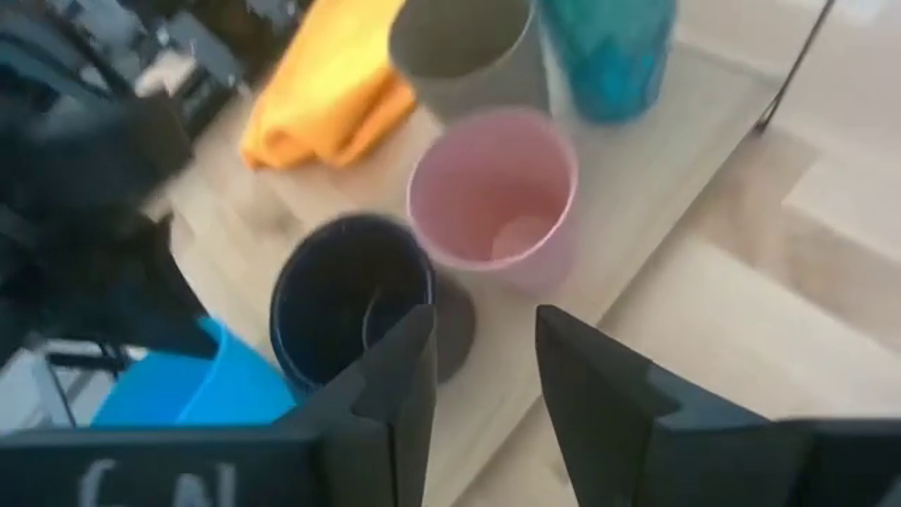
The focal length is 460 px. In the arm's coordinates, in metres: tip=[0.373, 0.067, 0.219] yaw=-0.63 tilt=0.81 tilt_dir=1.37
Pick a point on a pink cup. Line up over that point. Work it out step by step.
Pink cup: pixel (493, 188)
Spot straight below the gripper: (604, 390)
Offset right in the picture ≈ -0.042 m
Offset up in the picture ≈ 0.115 m
Picture right, in the arm's axes = (cos(yaw), sin(yaw)) = (cos(-0.63), sin(-0.63)) = (0.808, -0.589)
Picture up, in the arm's axes = (-sin(yaw), cos(yaw)) = (0.589, 0.808)
Move = offset right × picture right + offset up × picture up = -0.042 × (0.808, -0.589) + 0.115 × (0.589, 0.808) = (0.034, 0.118) m
Target = tip + move = (0.373, 0.067) + (0.034, 0.118) = (0.407, 0.185) m
Distance to move = √(0.034² + 0.118²) = 0.123 m
Already lined up (within 0.02 m)? 0.123 ≥ 0.02, so no
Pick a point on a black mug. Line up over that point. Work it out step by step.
Black mug: pixel (358, 275)
Spot straight below the gripper: (604, 390)
Offset right in the picture ≈ -0.142 m
Offset up in the picture ≈ 0.075 m
Picture right, in the arm's axes = (cos(yaw), sin(yaw)) = (cos(-0.63), sin(-0.63)) = (0.808, -0.589)
Picture up, in the arm's axes = (-sin(yaw), cos(yaw)) = (0.589, 0.808)
Move = offset right × picture right + offset up × picture up = -0.142 × (0.808, -0.589) + 0.075 × (0.589, 0.808) = (-0.071, 0.144) m
Target = tip + move = (0.373, 0.067) + (-0.071, 0.144) = (0.302, 0.211) m
Distance to move = √((-0.071)² + 0.144²) = 0.161 m
Already lined up (within 0.02 m)? 0.161 ≥ 0.02, so no
